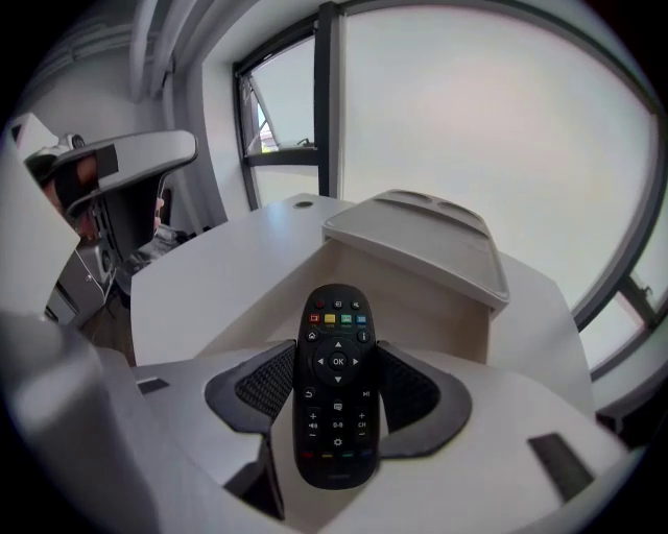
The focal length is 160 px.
- How much distance separates the camera from point x=220, y=199? (in cm) Digits only.
= 109.7
- Is it point x=280, y=203 or point x=351, y=352 that's closer to the camera?
= point x=351, y=352
- Looking at this photo, what's the depth of point x=359, y=304? (in cm) Digits only.
= 11.1
